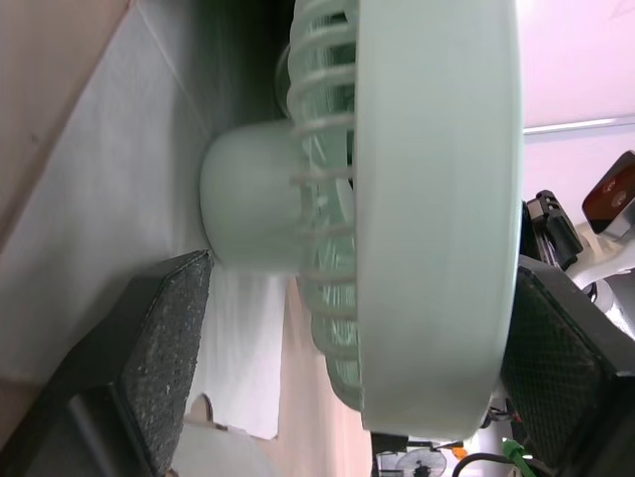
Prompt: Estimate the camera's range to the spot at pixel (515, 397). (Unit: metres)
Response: 0.076

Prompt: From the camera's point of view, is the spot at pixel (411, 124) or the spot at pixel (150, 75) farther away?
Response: spot at pixel (150, 75)

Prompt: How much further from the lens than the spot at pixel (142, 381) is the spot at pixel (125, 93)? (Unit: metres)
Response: 0.026

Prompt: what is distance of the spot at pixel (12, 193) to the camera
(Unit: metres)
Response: 0.063

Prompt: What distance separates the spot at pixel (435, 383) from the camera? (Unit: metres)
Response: 0.069

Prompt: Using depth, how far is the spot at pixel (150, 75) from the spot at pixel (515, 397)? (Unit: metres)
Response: 0.109

